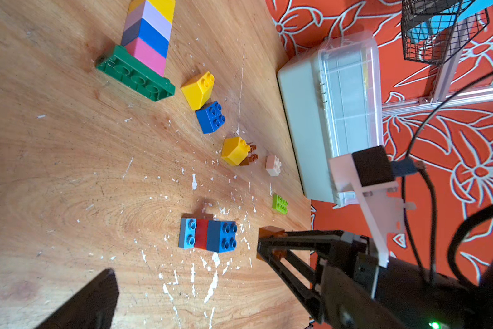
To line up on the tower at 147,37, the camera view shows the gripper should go up.
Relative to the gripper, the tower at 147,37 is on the left.
